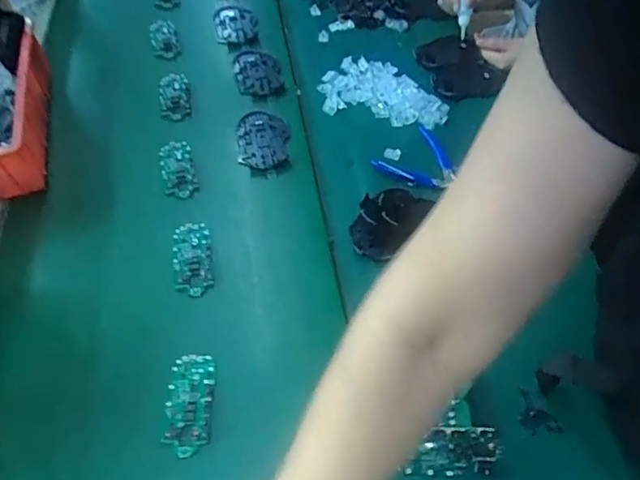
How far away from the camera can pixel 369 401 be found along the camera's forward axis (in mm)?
318

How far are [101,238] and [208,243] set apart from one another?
14.9 centimetres

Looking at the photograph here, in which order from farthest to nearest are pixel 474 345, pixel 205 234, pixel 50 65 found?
pixel 50 65 → pixel 205 234 → pixel 474 345

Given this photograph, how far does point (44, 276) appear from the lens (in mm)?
659

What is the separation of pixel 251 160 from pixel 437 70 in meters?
0.333

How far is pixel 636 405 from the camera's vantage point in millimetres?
401

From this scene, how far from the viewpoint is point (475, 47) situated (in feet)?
2.732

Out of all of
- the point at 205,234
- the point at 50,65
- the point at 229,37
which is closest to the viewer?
the point at 205,234

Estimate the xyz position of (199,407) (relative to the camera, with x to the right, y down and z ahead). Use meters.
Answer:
(-0.118, 0.163, 0.510)

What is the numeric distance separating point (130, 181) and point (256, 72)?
0.272 metres

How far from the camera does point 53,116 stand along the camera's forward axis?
76.3 centimetres

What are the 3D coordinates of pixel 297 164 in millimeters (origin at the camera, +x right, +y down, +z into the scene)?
(-31, -104, 716)

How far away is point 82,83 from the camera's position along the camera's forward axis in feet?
2.656

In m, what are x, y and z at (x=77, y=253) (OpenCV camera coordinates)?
(-0.309, 0.017, 0.667)

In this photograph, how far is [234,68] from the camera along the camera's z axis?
2.690ft

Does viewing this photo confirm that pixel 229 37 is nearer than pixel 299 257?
No

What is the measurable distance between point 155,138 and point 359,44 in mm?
355

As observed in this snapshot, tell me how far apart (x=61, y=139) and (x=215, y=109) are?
226mm

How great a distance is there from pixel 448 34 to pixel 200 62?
41.0 cm

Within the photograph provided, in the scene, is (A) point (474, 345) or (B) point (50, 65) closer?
(A) point (474, 345)

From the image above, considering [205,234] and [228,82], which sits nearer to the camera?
[205,234]

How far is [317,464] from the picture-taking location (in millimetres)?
326

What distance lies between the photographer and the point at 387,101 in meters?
0.757
